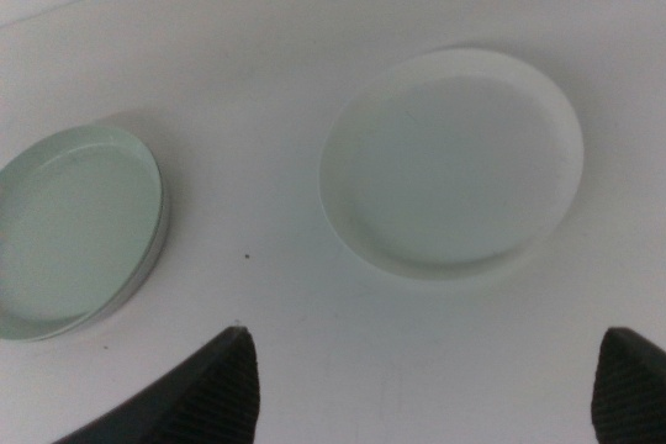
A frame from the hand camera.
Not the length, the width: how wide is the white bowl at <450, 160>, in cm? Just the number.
18.3
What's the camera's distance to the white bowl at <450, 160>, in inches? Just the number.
16.0
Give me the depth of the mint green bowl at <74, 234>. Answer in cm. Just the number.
45.9
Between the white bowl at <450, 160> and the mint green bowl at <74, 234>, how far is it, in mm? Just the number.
312
